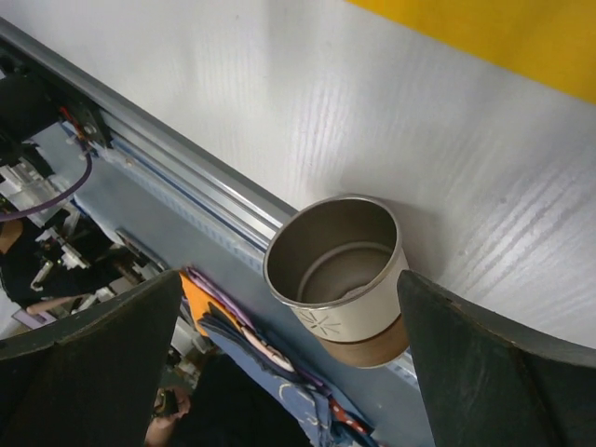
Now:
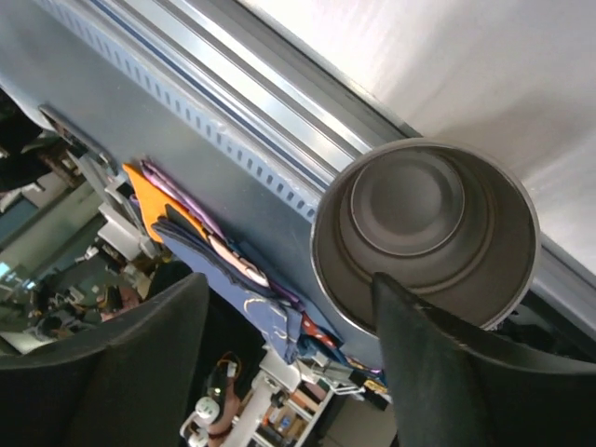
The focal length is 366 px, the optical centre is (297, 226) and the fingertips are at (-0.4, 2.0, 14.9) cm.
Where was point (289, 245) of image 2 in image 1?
[302, 331]
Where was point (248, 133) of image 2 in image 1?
[251, 246]
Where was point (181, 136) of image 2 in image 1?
[212, 249]
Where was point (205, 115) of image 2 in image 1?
[224, 235]
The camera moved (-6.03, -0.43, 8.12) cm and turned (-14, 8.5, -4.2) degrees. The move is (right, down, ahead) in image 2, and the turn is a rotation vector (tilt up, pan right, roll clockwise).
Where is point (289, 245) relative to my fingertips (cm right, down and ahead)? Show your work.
Same point in image 1: (302, 331)
Lens distortion: small
With the camera's turn undone = (302, 331) rotated by (14, -8.5, 4.2) degrees = (244, 237)
Shift in x = 244 − 289 = -45 px
Pixels from centre = 244 − 297 = -53 px
Depth = (focal length × move right − pixels from centre × move ahead) / shift = (366 × (-6.03) − (-53) × 8.12) / (-45) = (-2206.98 − (-430.36)) / (-45) = -1776.62 / (-45) = 39.5 cm
Right of the camera = (x − centre x) × depth / focal length = (289 − 297) × 39.5 / 366 = -0.9 cm
Down from the camera = (y − centre y) × depth / focal length = (245 − 226) × 39.5 / 366 = 2.1 cm
Offset = (right, down, depth) − fingertips = (-0.9, 2.1, 39.5) − (-0.4, 2.0, 14.9) = (-0.5, 0.1, 24.6) cm
Between the fingers? no
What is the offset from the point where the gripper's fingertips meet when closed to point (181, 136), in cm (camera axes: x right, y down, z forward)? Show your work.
Same point in image 1: (212, 249)
Lens distortion: small
With the camera's turn undone = (212, 249) rotated by (14, -8.5, 4.2) degrees = (152, 149)
Shift in x = 152 − 181 = -29 px
Pixels from centre = 152 − 297 = -145 px
Depth = (focal length × move right − pixels from centre × move ahead) / shift = (366 × (-6.03) − (-145) × 8.12) / (-29) = (-2206.98 − (-1177.4)) / (-29) = -1029.58 / (-29) = 35.5 cm
Right of the camera ≈ -11.4 cm
Down from the camera ≈ -8.8 cm
Offset = (right, down, depth) − fingertips = (-11.4, -8.8, 35.5) − (-0.4, 2.0, 14.9) = (-11.0, -10.8, 20.6) cm
Between the fingers? no
